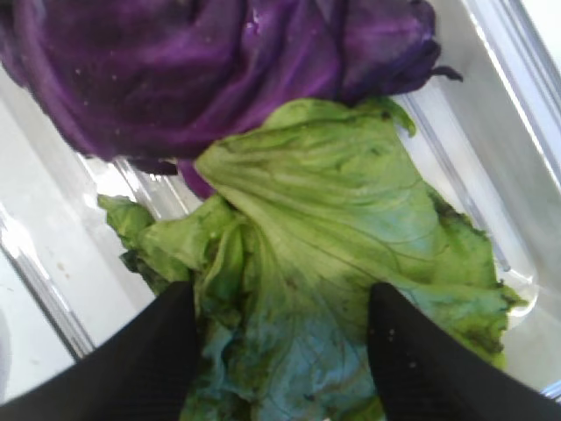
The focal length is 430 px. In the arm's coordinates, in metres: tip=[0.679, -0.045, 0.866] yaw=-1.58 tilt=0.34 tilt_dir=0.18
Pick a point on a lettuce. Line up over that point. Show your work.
Lettuce: pixel (333, 262)
Spot straight below the gripper: (282, 315)
Offset right in the image ≈ 0.014 m
Offset up in the image ≈ 0.015 m
Image right, in the arm's axes = (cos(yaw), sin(yaw)) = (cos(-1.58), sin(-1.58)) = (-0.009, -1.000)
Image up, in the arm's axes = (-sin(yaw), cos(yaw)) = (1.000, -0.009)
Move = offset right × image right + offset up × image up = 0.014 × (-0.009, -1.000) + 0.015 × (1.000, -0.009) = (0.015, -0.014) m
Goal = tip + move = (0.679, -0.045) + (0.015, -0.014) = (0.694, -0.059) m
Distance to move = √(0.015² + (-0.014)²) = 0.021 m
Lined up to begin with (within 0.02 m)? 0.021 ≥ 0.02, so no
